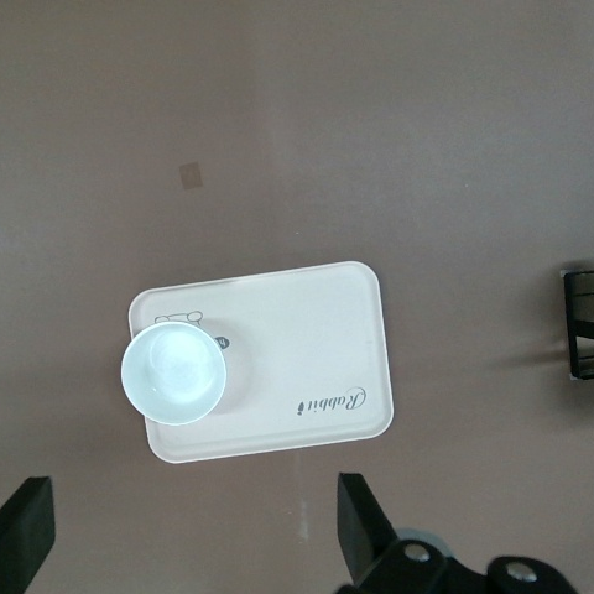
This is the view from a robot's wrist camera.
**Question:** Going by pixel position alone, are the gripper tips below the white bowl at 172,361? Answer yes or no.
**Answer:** Yes.

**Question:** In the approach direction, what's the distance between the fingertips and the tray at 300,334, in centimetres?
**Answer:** Roughly 42.1 cm.

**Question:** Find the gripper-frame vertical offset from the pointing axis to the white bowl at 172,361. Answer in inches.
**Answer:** It's 1.8 in down in the gripper's frame.

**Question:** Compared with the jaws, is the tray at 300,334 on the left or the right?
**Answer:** For the tray at 300,334, it's right.

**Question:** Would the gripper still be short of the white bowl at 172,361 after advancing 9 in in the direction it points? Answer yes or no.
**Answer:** yes

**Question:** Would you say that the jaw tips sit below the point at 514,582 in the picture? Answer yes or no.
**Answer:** No.

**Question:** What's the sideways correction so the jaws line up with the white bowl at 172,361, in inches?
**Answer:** Around 2.2 in to the left.

